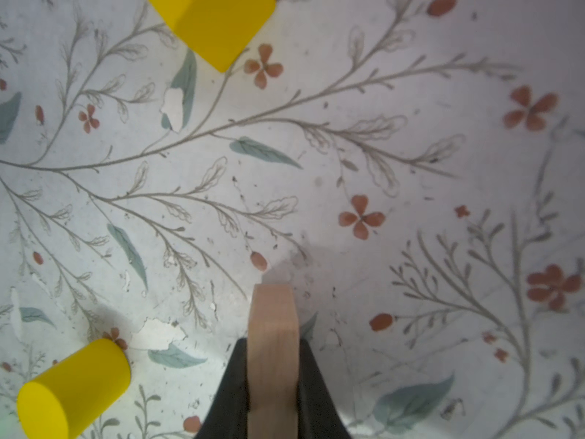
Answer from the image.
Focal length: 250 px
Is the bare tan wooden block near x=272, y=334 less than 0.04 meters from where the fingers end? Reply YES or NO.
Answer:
YES.
